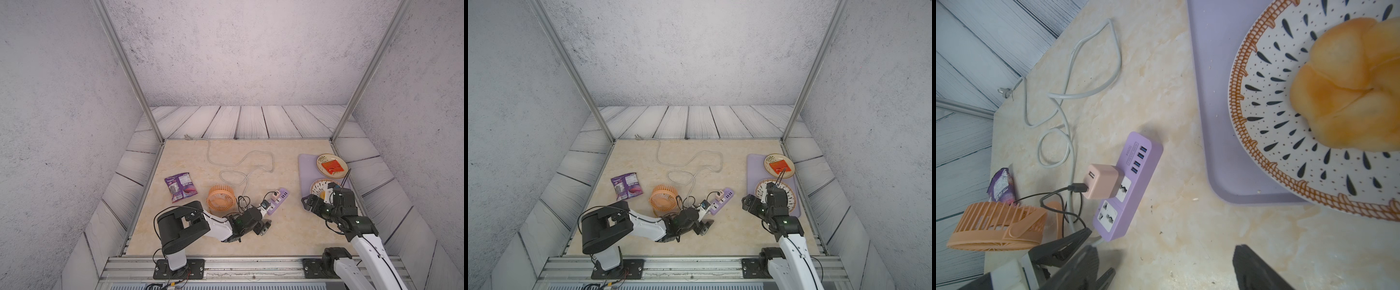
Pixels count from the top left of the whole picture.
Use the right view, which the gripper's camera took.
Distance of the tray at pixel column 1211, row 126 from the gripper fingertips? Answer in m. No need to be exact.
about 0.15 m
